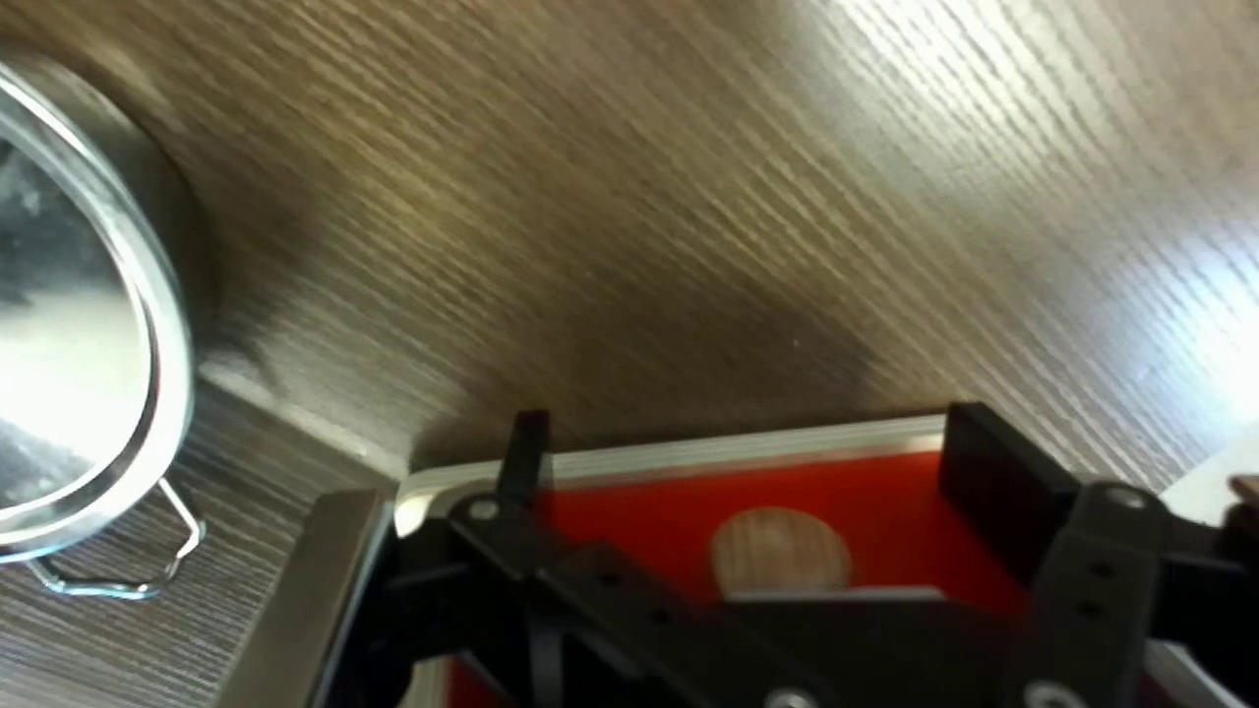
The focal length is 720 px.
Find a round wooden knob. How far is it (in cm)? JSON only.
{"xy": [780, 550], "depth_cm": 14.7}
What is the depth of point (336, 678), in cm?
8.1
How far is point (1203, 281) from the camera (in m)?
0.17
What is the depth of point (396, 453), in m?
0.17
